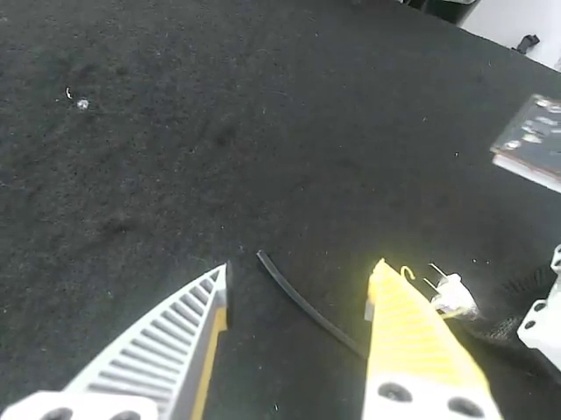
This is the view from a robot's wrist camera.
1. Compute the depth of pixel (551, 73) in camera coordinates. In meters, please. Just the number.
0.390
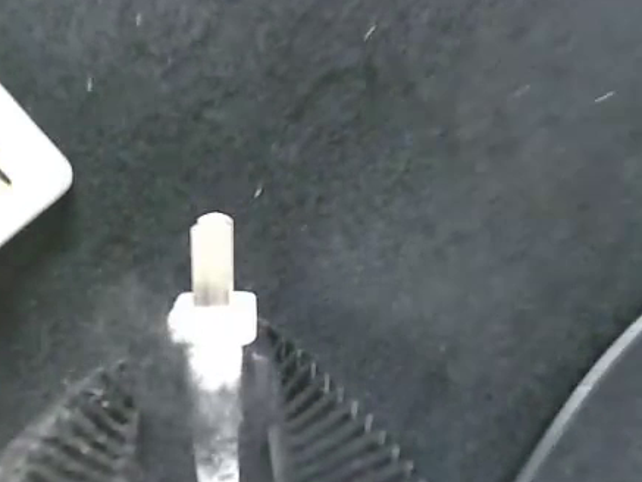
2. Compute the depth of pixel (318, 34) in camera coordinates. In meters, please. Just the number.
0.136
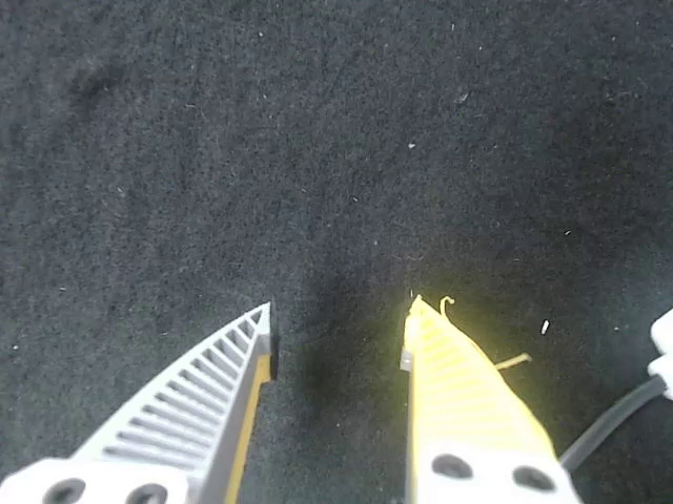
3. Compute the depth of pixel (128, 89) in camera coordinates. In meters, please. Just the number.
0.153
